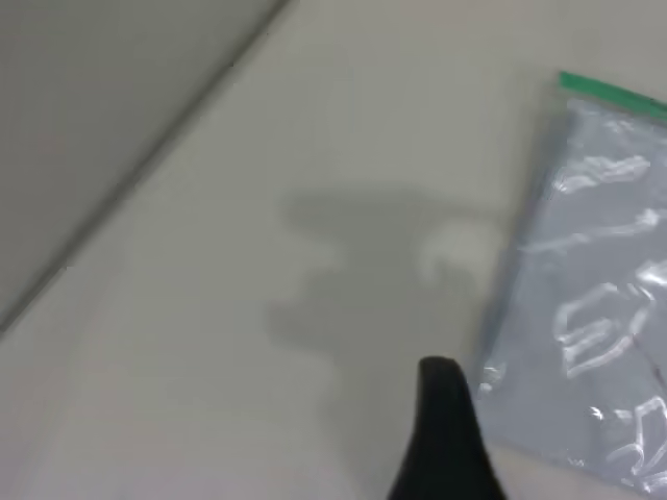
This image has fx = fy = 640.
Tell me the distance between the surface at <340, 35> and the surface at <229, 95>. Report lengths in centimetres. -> 8.5
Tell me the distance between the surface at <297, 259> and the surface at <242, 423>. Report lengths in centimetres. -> 11.9
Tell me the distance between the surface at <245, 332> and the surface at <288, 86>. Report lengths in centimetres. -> 17.1
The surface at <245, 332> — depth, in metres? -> 0.439
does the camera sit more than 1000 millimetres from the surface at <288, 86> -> No
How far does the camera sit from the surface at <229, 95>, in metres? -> 0.439
